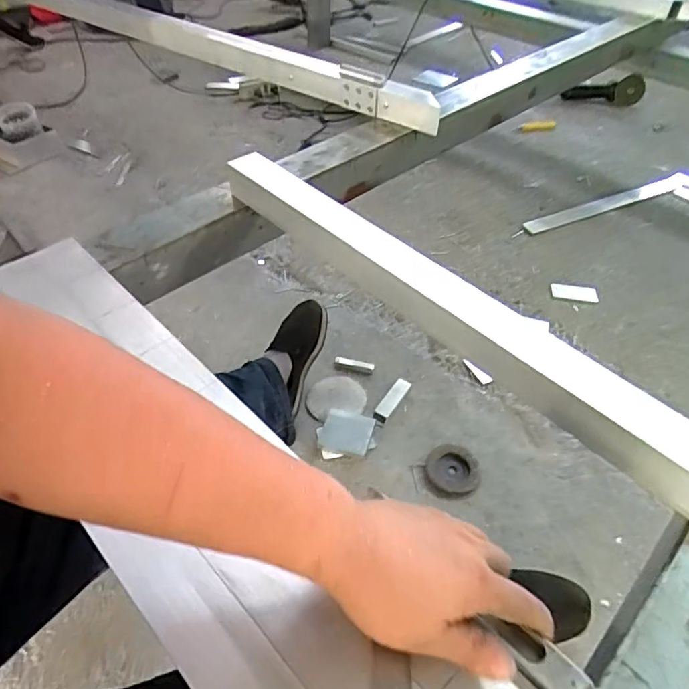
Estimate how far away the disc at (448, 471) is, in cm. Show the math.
Endpoints: (423, 471), (479, 471)
True span ≈ 10.1 cm
Apparent span = 479 - 423 = 56 px
Focal length ≈ 530 px
Depth = focal length × true span / apparent span = 530 × 10.1 / 56 = 95.6 cm
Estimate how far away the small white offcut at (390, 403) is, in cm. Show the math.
Endpoints: (406, 380), (376, 420)
True span ≈ 9.9 cm
Apparent span = √((406 - 376)² + (420 - 380)²) = 50 px
Depth = focal length × true span / apparent span = 530 × 9.9 / 50 = 104.9 cm
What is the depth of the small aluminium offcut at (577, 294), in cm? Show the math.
Endpoints: (550, 290), (598, 296)
True span ≈ 12.0 cm
Apparent span = √((598 - 550)² + (296 - 290)²) = 48 px
Depth = focal length × true span / apparent span = 530 × 12.0 / 48 = 132.5 cm
